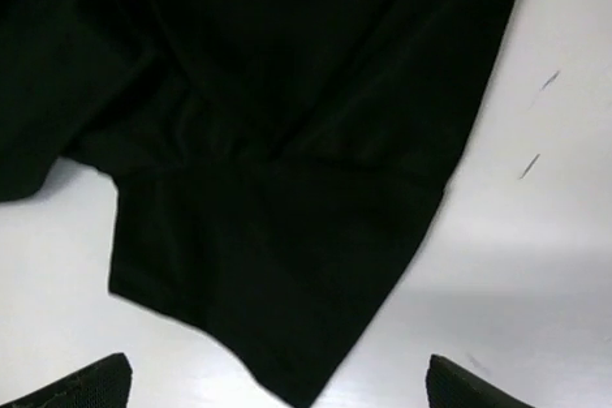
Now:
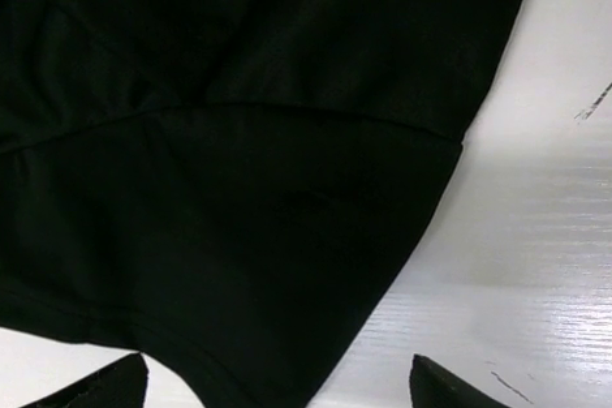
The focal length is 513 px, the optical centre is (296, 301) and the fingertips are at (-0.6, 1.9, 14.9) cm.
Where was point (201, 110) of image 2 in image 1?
[278, 161]
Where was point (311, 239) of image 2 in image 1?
[340, 252]
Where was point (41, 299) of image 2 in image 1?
[145, 285]
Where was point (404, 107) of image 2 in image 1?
[409, 164]
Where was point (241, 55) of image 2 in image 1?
[308, 128]
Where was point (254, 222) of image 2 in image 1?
[303, 238]
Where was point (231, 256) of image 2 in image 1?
[284, 262]
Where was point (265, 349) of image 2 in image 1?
[302, 330]
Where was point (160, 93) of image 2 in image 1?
[255, 147]
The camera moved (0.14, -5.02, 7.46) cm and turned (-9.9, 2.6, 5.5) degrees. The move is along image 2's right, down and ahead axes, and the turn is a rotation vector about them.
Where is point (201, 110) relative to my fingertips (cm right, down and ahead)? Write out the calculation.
Same point in image 1: (278, 161)
Lens distortion: small
Without the rotation = (278, 161) rotated by (9.9, -2.6, -5.5) degrees = (234, 63)
Parallax in y = 63 - 110 = -47 px
Pixels from centre = 63 - 301 = -238 px
Depth = (focal length × move down - pixels from centre × move ahead) / parallax = (513 × (-5.02) - (-238) × 7.46) / (-47) = (-2575.26 - (-1775.48)) / (-47) = -799.78 / (-47) = 17.0 cm
Right of the camera = (x - centre x) × depth / focal length = (201 - 296) × 17.0 / 513 = -3.1 cm
Down from the camera = (y - centre y) × depth / focal length = (110 - 301) × 17.0 / 513 = -6.3 cm
From the fingertips = (right, down, depth) - fingertips = (-3.1, -6.3, 17.0) - (-0.6, 1.9, 14.9) = (-2.5, -8.2, 2.1) cm
Between the fingers? no
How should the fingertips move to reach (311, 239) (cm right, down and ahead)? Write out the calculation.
Same point in image 1: (340, 252)
Lens distortion: small
Without the rotation = (340, 252) rotated by (9.9, -2.6, -5.5) degrees = (308, 157)
Parallax in y = 157 - 239 = -82 px
Pixels from centre = 157 - 301 = -144 px
Depth = (focal length × move down - pixels from centre × move ahead) / parallax = (513 × (-5.02) - (-144) × 7.46) / (-82) = (-2575.26 - (-1074.24)) / (-82) = -1501.02 / (-82) = 18.3 cm
Right of the camera = (x - centre x) × depth / focal length = (311 - 296) × 18.3 / 513 = 0.5 cm
Down from the camera = (y - centre y) × depth / focal length = (239 - 301) × 18.3 / 513 = -2.2 cm
From the fingertips = (right, down, depth) - fingertips = (0.5, -2.2, 18.3) - (-0.6, 1.9, 14.9) = (1.1, -4.1, 3.4) cm
Between the fingers? no
